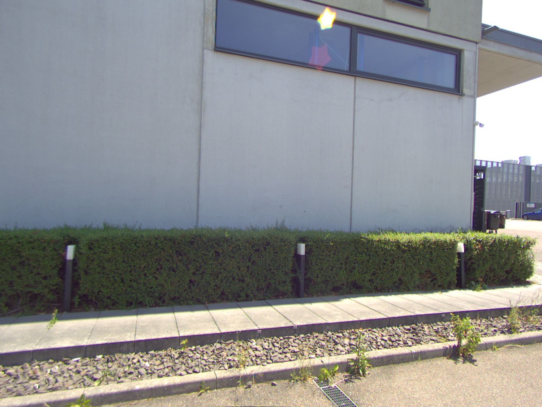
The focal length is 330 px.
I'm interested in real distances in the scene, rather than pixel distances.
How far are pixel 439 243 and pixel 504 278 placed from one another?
1790mm

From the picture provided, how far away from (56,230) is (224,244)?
2.18m

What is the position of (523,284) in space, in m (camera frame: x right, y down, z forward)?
(4.44, 1.37, 6.10)

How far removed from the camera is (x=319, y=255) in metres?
4.78

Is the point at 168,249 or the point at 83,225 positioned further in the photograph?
the point at 83,225

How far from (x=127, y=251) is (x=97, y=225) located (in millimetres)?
1088

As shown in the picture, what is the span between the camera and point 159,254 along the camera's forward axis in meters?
3.97

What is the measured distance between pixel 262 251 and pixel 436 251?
3.00m

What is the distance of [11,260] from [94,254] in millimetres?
813

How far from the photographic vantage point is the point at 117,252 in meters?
3.81

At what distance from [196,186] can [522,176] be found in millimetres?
72890

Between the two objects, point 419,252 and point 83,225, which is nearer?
point 83,225

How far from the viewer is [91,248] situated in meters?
3.72

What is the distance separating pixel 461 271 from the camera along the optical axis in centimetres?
597

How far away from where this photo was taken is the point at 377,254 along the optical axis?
5.14m

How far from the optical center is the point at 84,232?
4.25 metres

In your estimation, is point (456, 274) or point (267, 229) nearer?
point (267, 229)

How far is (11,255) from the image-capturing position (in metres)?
3.48

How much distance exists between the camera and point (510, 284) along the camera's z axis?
616cm

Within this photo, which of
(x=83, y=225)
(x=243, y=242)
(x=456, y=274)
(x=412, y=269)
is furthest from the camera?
(x=456, y=274)

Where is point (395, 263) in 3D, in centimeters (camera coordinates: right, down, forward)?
(190, 88, 521)

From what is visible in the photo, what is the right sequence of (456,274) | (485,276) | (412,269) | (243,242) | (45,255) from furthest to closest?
(485,276)
(456,274)
(412,269)
(243,242)
(45,255)

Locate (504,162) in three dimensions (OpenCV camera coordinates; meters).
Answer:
(40.11, -6.80, 59.50)
